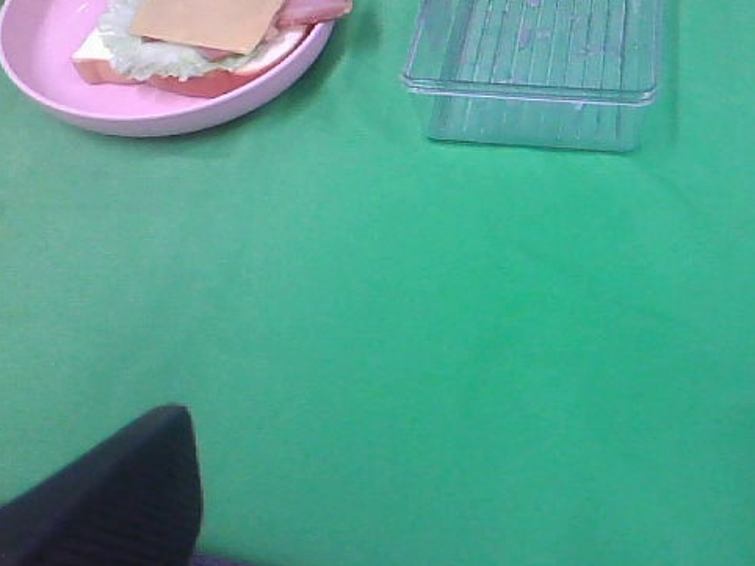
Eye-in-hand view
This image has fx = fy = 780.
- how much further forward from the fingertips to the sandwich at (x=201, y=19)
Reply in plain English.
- Ignoring sideways offset, the sandwich at (x=201, y=19) is ahead of the fingertips along the approach axis by 356 mm.
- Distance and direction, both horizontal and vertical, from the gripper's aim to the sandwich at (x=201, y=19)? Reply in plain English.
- The lateral and vertical move bringing the gripper in line with the sandwich at (x=201, y=19) is 148 mm left and 35 mm up.
